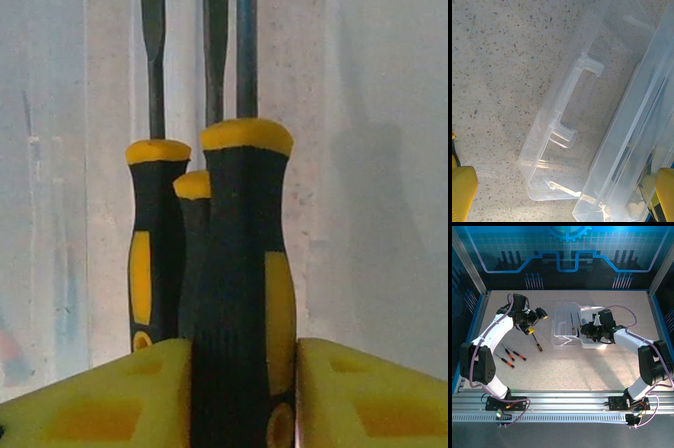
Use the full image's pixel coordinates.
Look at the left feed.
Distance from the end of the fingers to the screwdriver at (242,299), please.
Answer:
13 millimetres
